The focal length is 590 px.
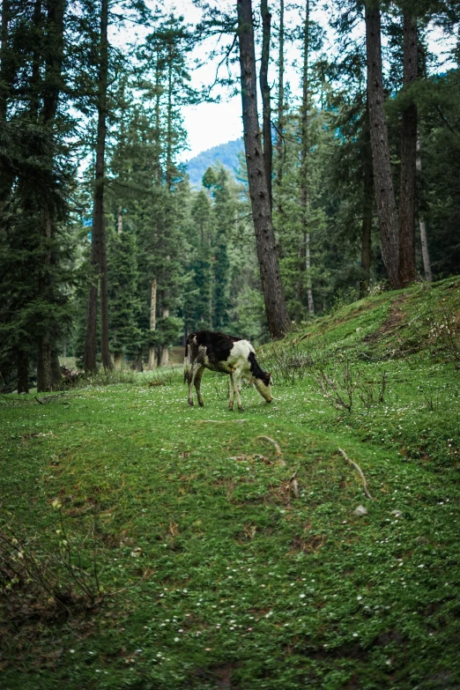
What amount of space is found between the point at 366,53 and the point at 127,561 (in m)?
19.7

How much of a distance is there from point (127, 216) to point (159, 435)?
159ft

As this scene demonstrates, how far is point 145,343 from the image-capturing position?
54219mm

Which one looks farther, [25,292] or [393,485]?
[25,292]

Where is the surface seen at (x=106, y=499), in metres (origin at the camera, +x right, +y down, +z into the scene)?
(-1.52, 1.89, 7.30)

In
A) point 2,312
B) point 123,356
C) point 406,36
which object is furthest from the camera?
point 123,356

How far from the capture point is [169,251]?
55156 mm

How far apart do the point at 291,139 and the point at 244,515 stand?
23.7 m

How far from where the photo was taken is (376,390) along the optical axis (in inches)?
434

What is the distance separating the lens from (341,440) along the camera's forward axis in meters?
8.66

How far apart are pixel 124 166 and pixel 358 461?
912 inches

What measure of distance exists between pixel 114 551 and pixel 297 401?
18.9ft

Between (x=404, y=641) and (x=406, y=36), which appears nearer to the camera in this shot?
(x=404, y=641)

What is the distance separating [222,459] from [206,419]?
216 centimetres

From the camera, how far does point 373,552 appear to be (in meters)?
5.76

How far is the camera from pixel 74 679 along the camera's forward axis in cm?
444

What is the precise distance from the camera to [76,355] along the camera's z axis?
55.2 metres

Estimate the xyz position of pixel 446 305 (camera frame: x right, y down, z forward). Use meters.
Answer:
(5.09, -0.93, 13.98)

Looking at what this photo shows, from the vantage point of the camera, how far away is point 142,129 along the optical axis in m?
26.3

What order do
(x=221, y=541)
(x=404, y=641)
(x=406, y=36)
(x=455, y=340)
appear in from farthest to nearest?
(x=406, y=36) → (x=455, y=340) → (x=221, y=541) → (x=404, y=641)

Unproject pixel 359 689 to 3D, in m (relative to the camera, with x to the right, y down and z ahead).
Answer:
(0.89, 2.36, 4.07)

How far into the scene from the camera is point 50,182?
12578 millimetres

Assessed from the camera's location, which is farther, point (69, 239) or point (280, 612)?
point (69, 239)
